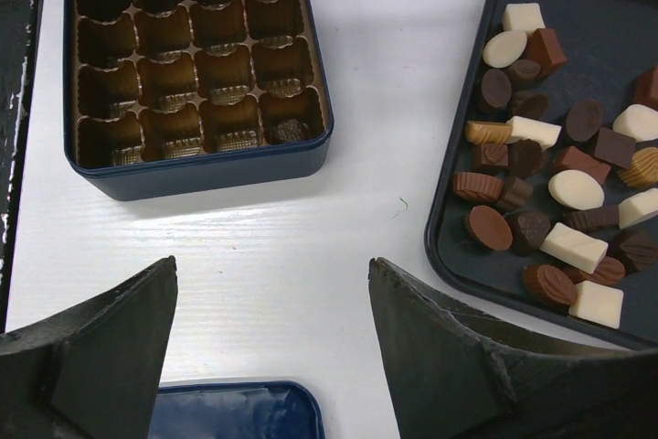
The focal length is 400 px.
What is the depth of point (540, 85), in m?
0.334
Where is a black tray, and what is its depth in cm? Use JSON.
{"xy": [610, 29], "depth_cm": 34.7}
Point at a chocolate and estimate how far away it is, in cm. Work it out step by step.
Location: (489, 230)
Edge pixels: (468, 214), (511, 242)
Size in the image = sqrt((511 - 468)**2 + (242 - 214)**2) = 51 px
True size ~ 3.7 cm
Distance = focal length * true size / size in the image = 400 * 3.7 / 51 = 29.0 cm
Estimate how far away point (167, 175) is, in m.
0.275
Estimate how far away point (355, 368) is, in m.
0.281
